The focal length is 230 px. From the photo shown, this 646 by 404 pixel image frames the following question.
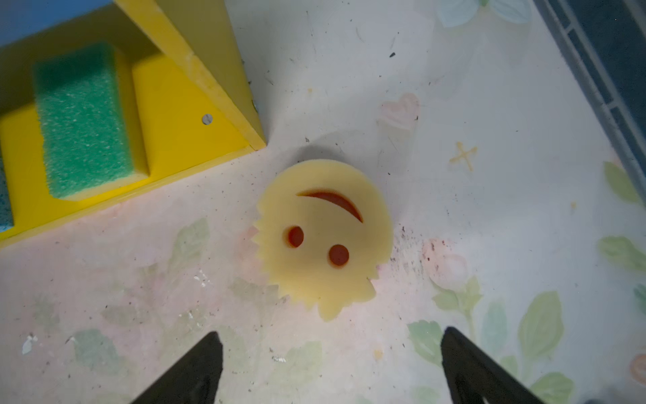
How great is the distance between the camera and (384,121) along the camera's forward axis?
0.208 meters

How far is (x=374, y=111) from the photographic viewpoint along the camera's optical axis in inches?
8.25

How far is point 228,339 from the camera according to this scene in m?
0.195

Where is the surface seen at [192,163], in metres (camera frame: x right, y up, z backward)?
(-0.122, 0.040, -0.203)

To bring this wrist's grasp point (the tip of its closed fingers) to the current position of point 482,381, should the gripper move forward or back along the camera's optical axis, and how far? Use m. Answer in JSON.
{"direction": "back", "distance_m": 0.032}

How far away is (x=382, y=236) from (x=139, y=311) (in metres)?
0.221

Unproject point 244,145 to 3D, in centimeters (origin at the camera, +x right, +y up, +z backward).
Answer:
(-7.4, 5.5, -20.1)

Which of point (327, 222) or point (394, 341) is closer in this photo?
point (327, 222)

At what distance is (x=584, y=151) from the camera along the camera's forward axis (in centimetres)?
19.8

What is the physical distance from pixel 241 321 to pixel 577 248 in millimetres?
288

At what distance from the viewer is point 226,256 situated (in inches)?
8.00

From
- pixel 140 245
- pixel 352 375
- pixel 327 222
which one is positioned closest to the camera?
pixel 327 222

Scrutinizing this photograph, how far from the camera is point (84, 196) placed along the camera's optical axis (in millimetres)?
195

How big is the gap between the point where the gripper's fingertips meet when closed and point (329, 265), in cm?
6.9

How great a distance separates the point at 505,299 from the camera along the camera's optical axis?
7.35 inches

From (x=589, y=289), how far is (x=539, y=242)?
0.050m

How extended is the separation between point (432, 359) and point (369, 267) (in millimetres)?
97

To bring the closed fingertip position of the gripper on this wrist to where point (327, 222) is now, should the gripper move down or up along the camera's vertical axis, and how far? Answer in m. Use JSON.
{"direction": "up", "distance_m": 0.043}

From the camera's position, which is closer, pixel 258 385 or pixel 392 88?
pixel 258 385

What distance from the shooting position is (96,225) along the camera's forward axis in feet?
0.699

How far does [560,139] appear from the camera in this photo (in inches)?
7.87

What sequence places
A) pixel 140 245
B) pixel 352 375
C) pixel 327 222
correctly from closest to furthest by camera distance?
1. pixel 327 222
2. pixel 352 375
3. pixel 140 245

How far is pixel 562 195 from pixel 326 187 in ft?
0.666

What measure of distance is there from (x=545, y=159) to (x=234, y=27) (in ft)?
1.018

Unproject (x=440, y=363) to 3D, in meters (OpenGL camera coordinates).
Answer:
(0.091, -0.114, -0.183)

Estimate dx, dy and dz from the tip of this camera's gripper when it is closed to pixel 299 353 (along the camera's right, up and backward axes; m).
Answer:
(-0.023, -0.060, -0.096)
